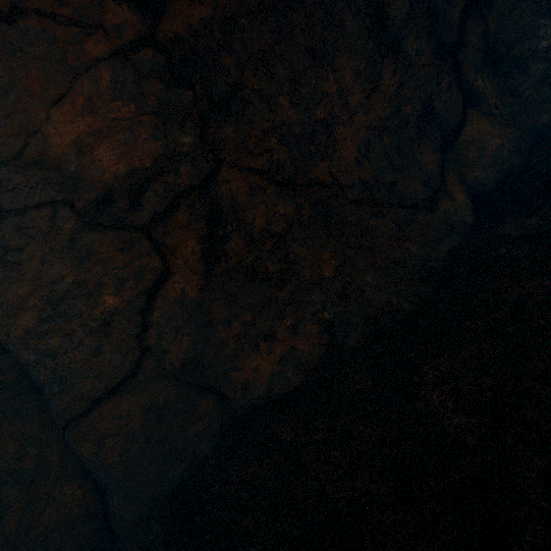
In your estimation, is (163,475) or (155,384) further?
(155,384)

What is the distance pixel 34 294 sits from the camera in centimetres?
341

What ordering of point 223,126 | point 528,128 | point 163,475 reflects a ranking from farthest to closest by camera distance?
point 528,128 > point 223,126 > point 163,475

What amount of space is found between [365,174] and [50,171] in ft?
12.2

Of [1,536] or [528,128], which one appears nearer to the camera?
[1,536]

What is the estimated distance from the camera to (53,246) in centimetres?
342

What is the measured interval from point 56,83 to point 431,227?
14.7 ft

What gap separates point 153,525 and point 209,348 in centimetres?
159

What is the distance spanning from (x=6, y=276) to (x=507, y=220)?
5.44m

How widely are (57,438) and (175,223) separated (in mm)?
2432

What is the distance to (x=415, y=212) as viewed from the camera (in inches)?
170

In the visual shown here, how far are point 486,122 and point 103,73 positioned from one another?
17.5ft

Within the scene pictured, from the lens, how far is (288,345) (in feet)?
12.2

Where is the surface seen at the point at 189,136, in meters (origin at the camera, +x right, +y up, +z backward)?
(-0.97, 1.59, -3.77)

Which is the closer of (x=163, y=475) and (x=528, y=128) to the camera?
(x=163, y=475)

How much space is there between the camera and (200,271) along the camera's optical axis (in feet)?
12.5

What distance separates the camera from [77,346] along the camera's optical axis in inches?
136

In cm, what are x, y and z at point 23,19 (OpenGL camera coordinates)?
(-221, 226, -298)

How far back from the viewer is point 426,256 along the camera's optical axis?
375cm

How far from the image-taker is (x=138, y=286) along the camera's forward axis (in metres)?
3.48

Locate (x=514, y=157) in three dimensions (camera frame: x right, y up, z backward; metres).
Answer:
(3.70, 1.82, -4.77)

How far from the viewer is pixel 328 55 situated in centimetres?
413

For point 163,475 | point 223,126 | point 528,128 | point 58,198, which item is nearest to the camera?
point 163,475
